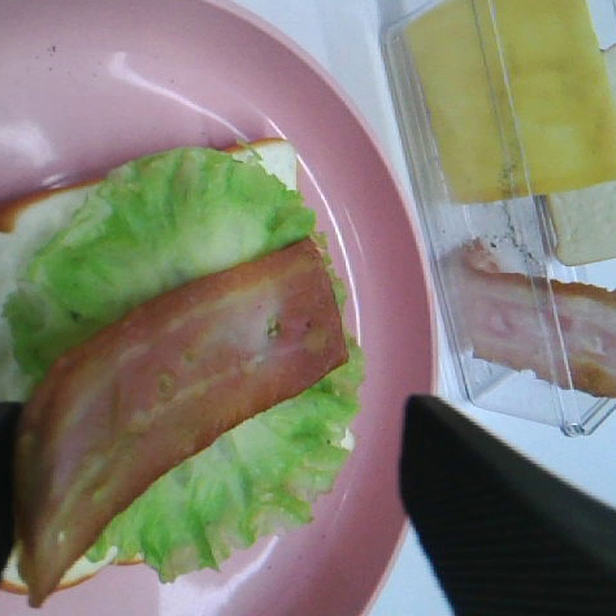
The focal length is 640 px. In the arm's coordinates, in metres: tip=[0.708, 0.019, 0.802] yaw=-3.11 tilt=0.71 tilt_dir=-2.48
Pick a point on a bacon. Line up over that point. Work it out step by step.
Bacon: at (225, 346)
Spot straight below the gripper: (154, 423)
Offset right in the image ≈ 0.033 m
Offset up in the image ≈ 0.014 m
Image right, in the arm's axes = (cos(yaw), sin(yaw)) = (cos(-3.11), sin(-3.11)) = (-1.000, -0.032)
Image up, in the arm's axes = (-sin(yaw), cos(yaw)) = (0.032, -1.000)
Move = offset right × image right + offset up × image up = 0.033 × (-1.000, -0.032) + 0.014 × (0.032, -1.000) = (-0.033, -0.015) m
Goal = tip + move = (0.708, 0.019) + (-0.033, -0.015) = (0.675, 0.004) m
Distance to move = √((-0.033)² + (-0.015)²) = 0.036 m
Lined up before the move (within 0.02 m)? 0.036 ≥ 0.02, so no
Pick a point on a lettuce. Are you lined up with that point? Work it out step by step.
Lettuce: at (185, 213)
Spot straight below the gripper: (154, 423)
Offset right in the image ≈ 0.025 m
Offset up in the image ≈ 0.049 m
Image right, in the arm's axes = (cos(yaw), sin(yaw)) = (cos(-3.11), sin(-3.11)) = (-1.000, -0.032)
Image up, in the arm's axes = (-sin(yaw), cos(yaw)) = (0.032, -1.000)
Move = offset right × image right + offset up × image up = 0.025 × (-1.000, -0.032) + 0.049 × (0.032, -1.000) = (-0.023, -0.050) m
Goal = tip + move = (0.708, 0.019) + (-0.023, -0.050) = (0.685, -0.031) m
Distance to move = √((-0.023)² + (-0.050)²) = 0.055 m
Lined up (within 0.02 m)? 0.055 ≥ 0.02, so no
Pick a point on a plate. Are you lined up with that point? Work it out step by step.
Plate: at (0, 96)
Spot straight below the gripper: (154, 423)
Offset right in the image ≈ -0.020 m
Offset up in the image ≈ 0.079 m
Image right, in the arm's axes = (cos(yaw), sin(yaw)) = (cos(-3.11), sin(-3.11)) = (-1.000, -0.032)
Image up, in the arm's axes = (-sin(yaw), cos(yaw)) = (0.032, -1.000)
Move = offset right × image right + offset up × image up = -0.020 × (-1.000, -0.032) + 0.079 × (0.032, -1.000) = (0.023, -0.078) m
Goal = tip + move = (0.708, 0.019) + (0.023, -0.078) = (0.731, -0.059) m
Distance to move = √(0.023² + (-0.078)²) = 0.081 m
Lined up (within 0.02 m)? 0.081 ≥ 0.02, so no
